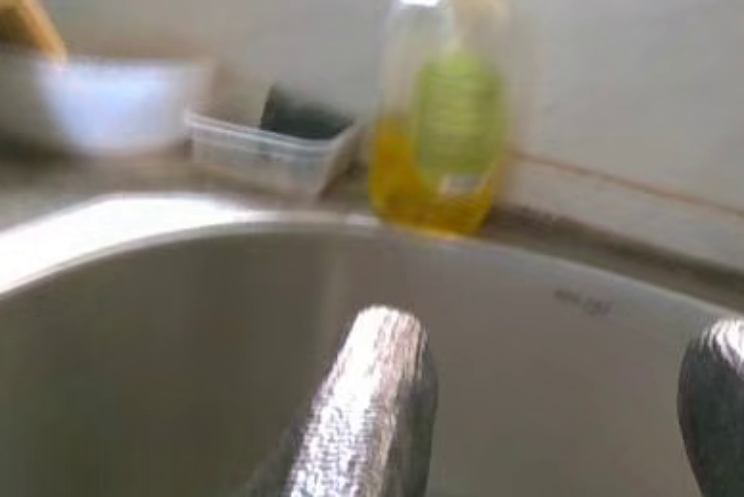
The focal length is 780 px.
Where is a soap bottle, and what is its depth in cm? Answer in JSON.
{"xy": [449, 83], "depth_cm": 36.5}
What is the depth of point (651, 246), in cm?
43.6
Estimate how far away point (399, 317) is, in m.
0.093
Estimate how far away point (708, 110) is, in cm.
40.8
